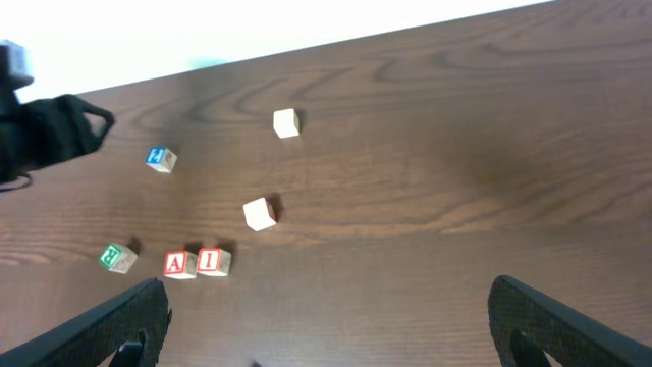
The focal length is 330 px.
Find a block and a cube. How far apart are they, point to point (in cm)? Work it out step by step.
Block: pixel (214, 263), depth ≈ 41.7 cm
Cube: pixel (118, 258), depth ≈ 45.5 cm
Gap across the image ≈ 14.6 cm
Depth gap = 45.5 − 41.7 = 3.8 cm
Total distance = √(gap across the image² + depth gap²) = √(14.6² + 3.8²) = 15.1 cm
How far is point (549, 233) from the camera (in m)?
0.372
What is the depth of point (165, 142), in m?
0.565
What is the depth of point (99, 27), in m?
0.551
